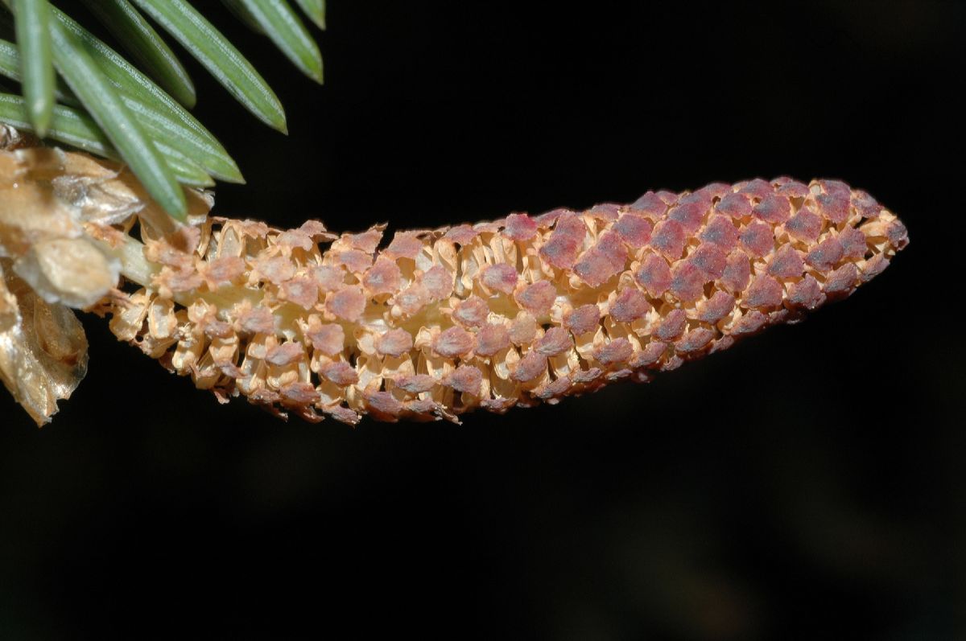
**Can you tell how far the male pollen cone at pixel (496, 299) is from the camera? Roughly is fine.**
Roughly 5 cm

